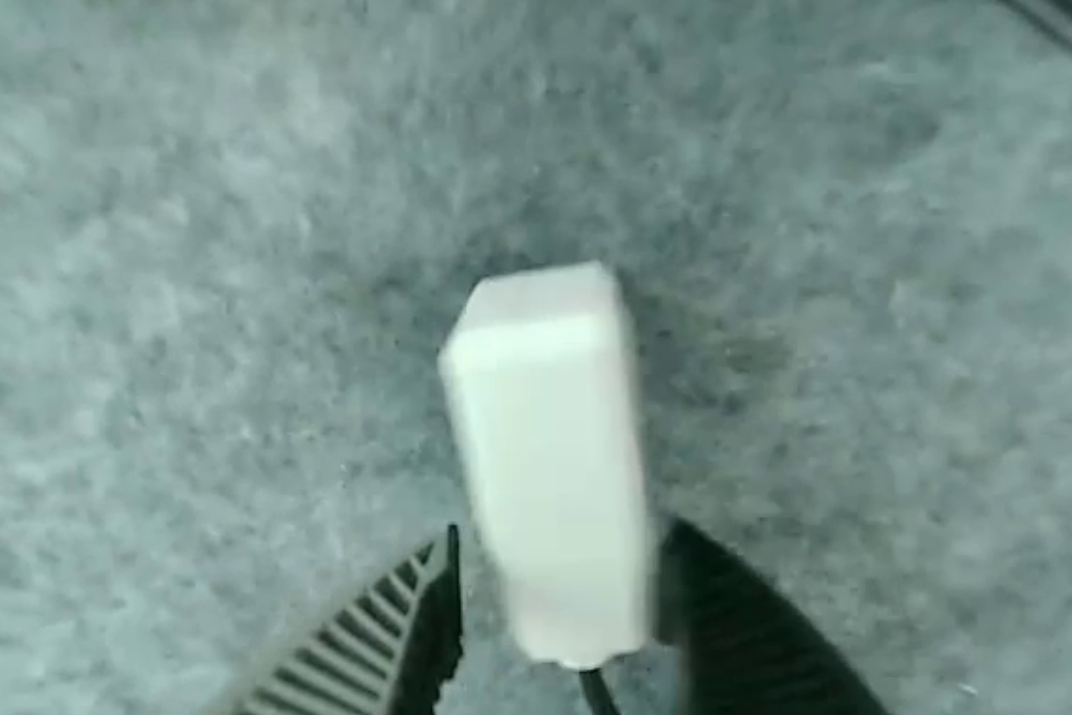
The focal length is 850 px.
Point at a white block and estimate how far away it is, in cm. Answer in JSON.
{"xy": [546, 444], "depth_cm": 10.5}
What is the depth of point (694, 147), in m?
0.121
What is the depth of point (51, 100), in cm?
11.5
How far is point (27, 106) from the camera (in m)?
0.115
